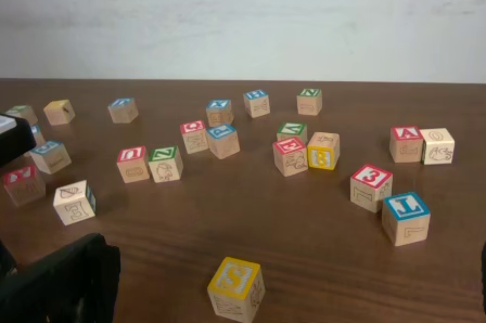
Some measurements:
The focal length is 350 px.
Prompt: Looking from the camera, where would a wedge on the red-and-white cube located at 371,180 stop it from drifting sideways into the green-faced cube located at 164,158, left or right?
Response: Left.

Prompt: After img = np.flipud(img), which side of the green-faced cube located at 164,158 is the red-and-white cube located at 371,180 on, right or left?
Response: Right.

